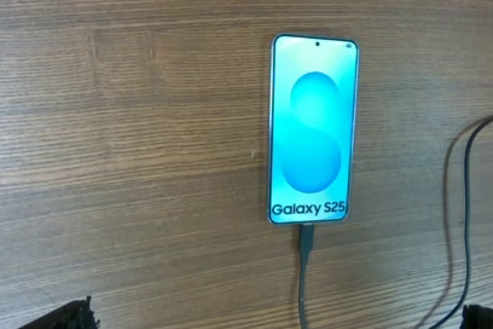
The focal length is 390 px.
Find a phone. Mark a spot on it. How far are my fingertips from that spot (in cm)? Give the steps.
Where the fingertips would meet: at (282, 325), depth ≈ 9.5 cm
Phone: at (315, 62), depth ≈ 29.8 cm
Ahead = object depth - fingertip depth = 29.8 - 9.5 = 20.3 cm
Right of the fingertips ≈ 2.4 cm
Down from the fingertips ≈ -12.8 cm
Distance = √(ahead² + right² + down²) = √(20.3² + 2.4² + (-12.8)²) = 24.1 cm
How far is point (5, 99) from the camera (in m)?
0.248
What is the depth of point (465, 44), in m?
0.347
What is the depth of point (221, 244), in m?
0.314
